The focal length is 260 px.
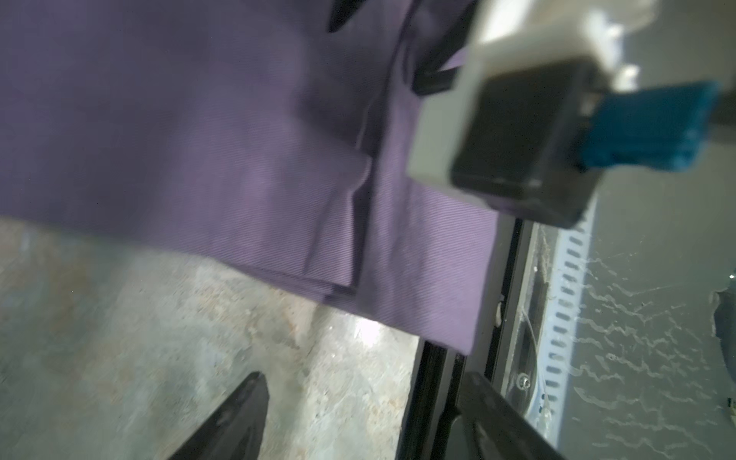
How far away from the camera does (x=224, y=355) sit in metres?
0.15

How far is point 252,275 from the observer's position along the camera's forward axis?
15.9 cm

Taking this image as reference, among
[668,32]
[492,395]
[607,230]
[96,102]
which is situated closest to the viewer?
[492,395]

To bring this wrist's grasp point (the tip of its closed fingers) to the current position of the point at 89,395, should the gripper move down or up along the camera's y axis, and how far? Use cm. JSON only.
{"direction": "down", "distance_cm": 3.1}

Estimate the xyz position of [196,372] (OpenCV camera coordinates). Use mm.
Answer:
(-98, 76, 150)

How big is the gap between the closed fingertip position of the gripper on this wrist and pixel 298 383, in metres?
0.09

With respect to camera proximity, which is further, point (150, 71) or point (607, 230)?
point (607, 230)

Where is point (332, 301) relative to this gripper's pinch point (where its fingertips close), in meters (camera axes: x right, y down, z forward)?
(-0.021, -0.008, 0.074)

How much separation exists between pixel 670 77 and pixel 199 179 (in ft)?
1.48

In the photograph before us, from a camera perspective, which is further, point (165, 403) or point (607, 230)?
point (607, 230)

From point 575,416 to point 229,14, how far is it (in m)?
0.38

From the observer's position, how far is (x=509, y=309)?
20.8 centimetres

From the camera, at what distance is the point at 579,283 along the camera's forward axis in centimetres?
22.9

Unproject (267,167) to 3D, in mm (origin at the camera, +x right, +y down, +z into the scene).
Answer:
(-57, -35, 151)

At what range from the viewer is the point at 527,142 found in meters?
0.06

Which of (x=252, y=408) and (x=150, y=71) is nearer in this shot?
(x=252, y=408)

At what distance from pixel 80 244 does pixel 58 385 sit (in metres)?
0.07

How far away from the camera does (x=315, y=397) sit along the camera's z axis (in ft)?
0.55

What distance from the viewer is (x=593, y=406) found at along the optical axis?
0.23 m

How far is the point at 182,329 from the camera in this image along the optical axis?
14.9cm

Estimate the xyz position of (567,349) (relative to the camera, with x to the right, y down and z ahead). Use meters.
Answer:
(0.176, 0.094, 0.222)

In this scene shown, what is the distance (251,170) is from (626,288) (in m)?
0.34

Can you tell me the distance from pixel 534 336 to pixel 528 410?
5.4 cm

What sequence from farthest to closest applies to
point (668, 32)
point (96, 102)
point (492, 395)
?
point (668, 32)
point (96, 102)
point (492, 395)

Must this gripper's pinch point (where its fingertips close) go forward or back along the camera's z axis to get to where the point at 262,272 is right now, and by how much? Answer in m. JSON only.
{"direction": "forward", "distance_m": 0.065}

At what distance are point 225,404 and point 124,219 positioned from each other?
0.398 feet

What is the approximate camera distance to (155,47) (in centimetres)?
13.8
